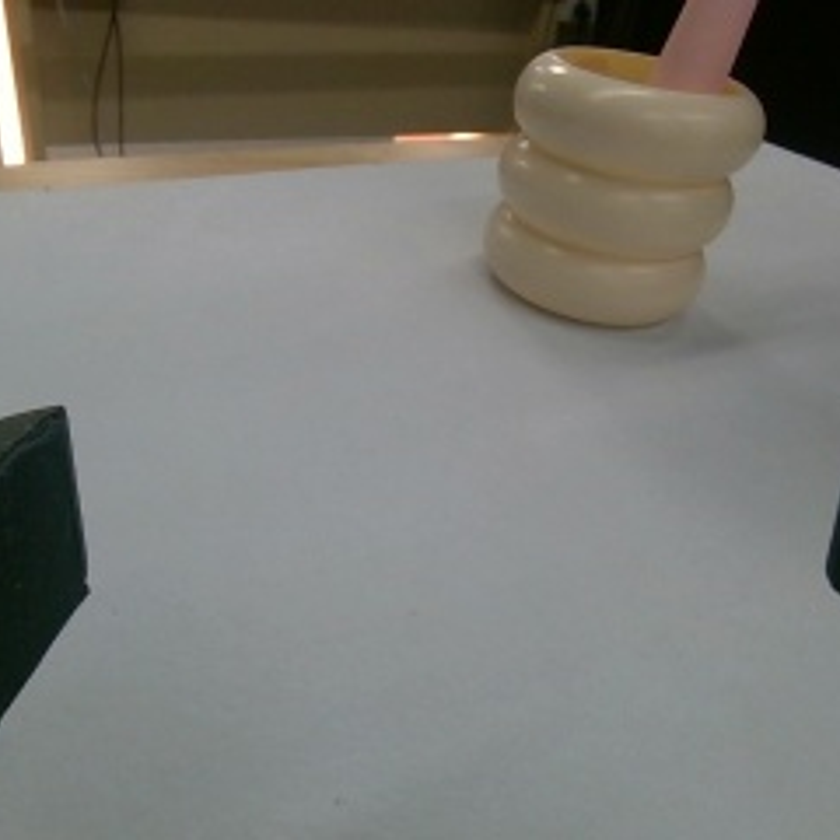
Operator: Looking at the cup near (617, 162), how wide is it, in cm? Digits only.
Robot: 9.8
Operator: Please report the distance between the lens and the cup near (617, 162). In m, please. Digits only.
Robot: 0.295
